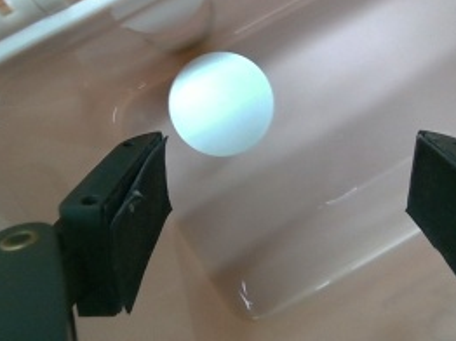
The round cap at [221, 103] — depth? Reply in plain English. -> The distance from the camera to the round cap at [221, 103] is 0.142 metres.
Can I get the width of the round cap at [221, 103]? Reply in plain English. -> The physical width of the round cap at [221, 103] comes out to 0.040 metres.
